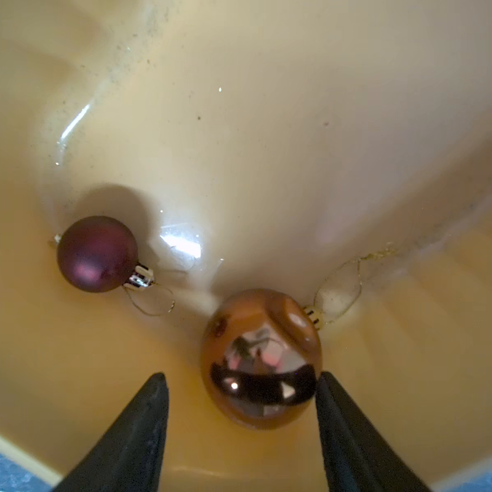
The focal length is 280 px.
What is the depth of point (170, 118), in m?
0.105
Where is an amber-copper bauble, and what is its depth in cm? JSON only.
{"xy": [262, 344], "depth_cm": 9.2}
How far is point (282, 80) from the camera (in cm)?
10.0
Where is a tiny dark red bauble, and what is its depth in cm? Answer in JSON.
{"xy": [98, 247], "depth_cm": 11.1}
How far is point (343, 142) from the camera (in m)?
0.107
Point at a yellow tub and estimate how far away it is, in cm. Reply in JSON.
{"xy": [297, 135], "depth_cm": 10.6}
